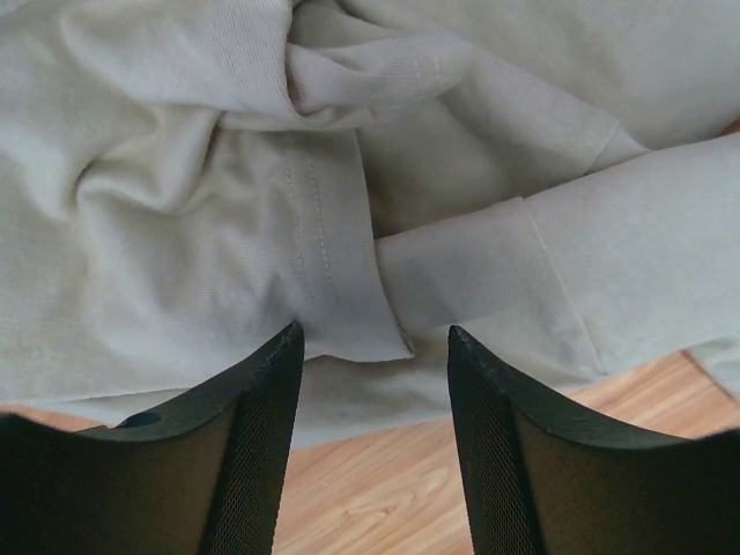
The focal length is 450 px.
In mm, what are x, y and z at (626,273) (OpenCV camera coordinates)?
(68, -2, 123)

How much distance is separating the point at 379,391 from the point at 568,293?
0.071 metres

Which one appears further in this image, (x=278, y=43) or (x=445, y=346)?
(x=445, y=346)

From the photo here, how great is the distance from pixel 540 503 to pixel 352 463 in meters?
0.132

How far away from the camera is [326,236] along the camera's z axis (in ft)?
0.436

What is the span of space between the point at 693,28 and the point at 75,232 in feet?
0.640

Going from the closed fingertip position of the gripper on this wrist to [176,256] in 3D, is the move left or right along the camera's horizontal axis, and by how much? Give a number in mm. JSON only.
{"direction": "left", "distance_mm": 63}

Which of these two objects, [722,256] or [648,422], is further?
[648,422]

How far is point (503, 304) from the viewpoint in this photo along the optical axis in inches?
5.24

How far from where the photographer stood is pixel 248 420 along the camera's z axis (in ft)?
0.288

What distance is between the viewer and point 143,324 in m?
0.147

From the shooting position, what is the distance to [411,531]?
19.4cm

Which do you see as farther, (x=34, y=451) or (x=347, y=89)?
(x=347, y=89)

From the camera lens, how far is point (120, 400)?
0.164 metres

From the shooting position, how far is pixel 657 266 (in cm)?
12.1

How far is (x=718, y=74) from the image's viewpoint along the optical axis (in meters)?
0.125

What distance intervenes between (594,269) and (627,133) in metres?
0.039

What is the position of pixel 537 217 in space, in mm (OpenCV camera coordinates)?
(44, -17, 125)

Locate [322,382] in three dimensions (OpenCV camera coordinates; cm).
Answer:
(-1.9, 3.5, 15.7)

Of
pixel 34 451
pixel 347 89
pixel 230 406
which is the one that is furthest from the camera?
pixel 347 89

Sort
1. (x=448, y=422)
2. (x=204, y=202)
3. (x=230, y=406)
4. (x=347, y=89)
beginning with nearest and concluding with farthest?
(x=230, y=406) < (x=347, y=89) < (x=204, y=202) < (x=448, y=422)

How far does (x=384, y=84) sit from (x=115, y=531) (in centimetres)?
10.1

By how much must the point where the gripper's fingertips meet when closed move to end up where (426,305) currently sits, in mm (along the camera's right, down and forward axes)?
(16, -13, -12)

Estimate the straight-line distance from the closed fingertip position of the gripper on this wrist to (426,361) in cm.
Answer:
2.0

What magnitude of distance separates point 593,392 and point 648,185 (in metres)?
0.078

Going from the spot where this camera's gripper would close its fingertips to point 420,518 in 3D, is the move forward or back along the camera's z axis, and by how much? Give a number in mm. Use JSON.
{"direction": "forward", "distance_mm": 42}

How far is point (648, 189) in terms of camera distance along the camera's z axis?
0.119 metres
